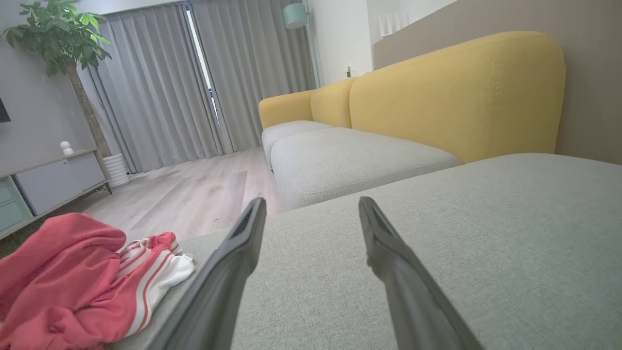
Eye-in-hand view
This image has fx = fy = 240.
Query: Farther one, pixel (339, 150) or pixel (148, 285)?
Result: pixel (339, 150)
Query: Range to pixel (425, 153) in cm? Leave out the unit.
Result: 76.9
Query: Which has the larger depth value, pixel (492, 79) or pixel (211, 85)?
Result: pixel (211, 85)
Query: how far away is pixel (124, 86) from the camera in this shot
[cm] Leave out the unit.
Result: 305.2
